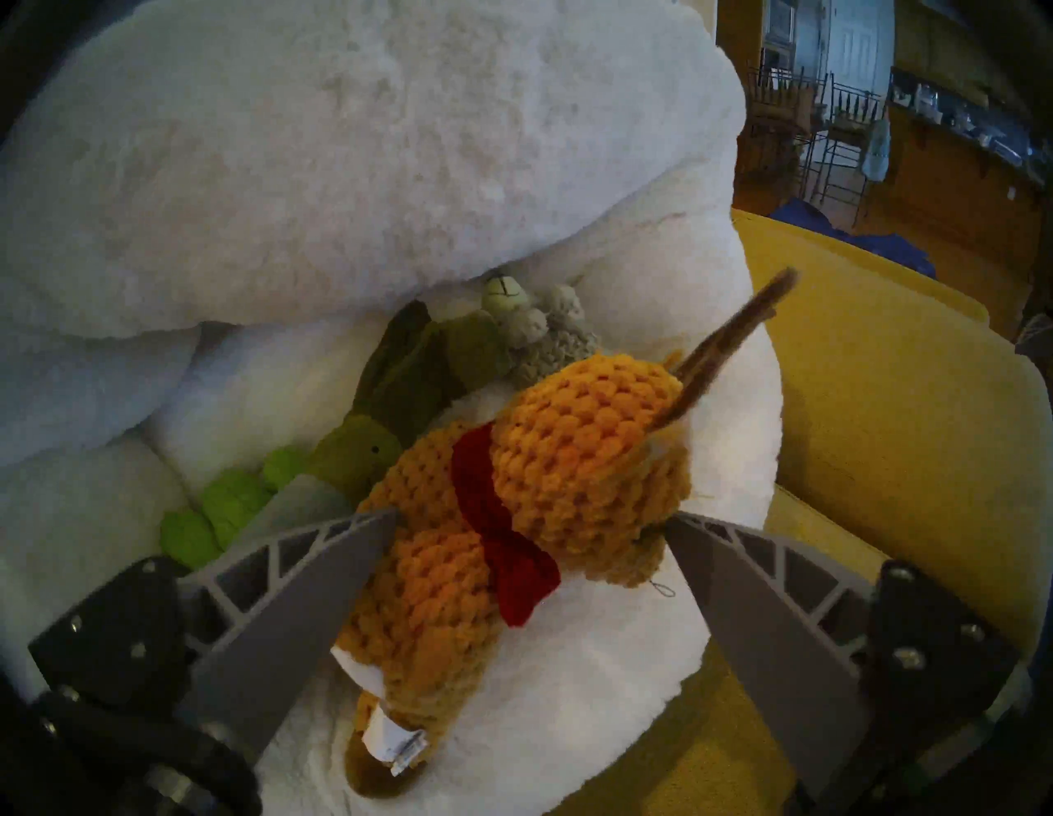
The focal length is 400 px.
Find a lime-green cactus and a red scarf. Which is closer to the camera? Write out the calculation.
Lime-green cactus: at (228, 506), depth ≈ 20.8 cm
Red scarf: at (502, 547), depth ≈ 11.2 cm
Comparison: 11.2 < 20.8
Closer to the camera: red scarf
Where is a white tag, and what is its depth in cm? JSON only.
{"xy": [390, 741], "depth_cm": 10.5}
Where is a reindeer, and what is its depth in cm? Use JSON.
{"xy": [512, 496], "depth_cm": 10.6}
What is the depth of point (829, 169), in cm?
283.1
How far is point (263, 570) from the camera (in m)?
0.074
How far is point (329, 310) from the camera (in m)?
0.178
